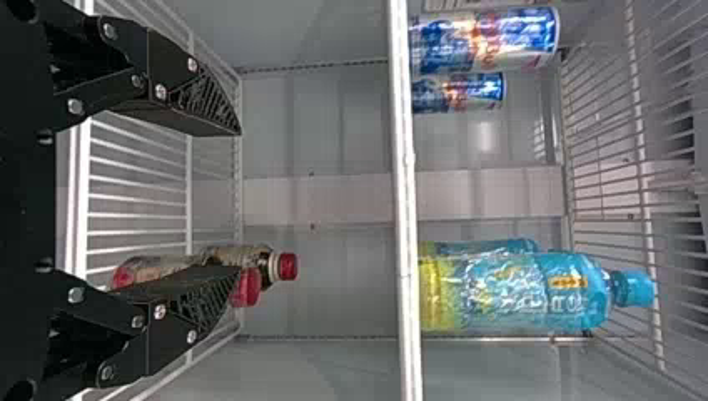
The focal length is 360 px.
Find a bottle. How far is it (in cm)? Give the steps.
Location: (276, 264)
Edge pixels: (205, 249), (296, 277)
Apparent size = sqrt((296 - 205)**2 + (277 - 249)**2) = 95 px
Actual size ~ 13.3 cm
Depth = focal length * actual size / apparent size = 360 * 13.3 / 95 = 50.4 cm
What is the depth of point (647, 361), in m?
0.443
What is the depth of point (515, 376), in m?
0.423
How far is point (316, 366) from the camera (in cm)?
48.3
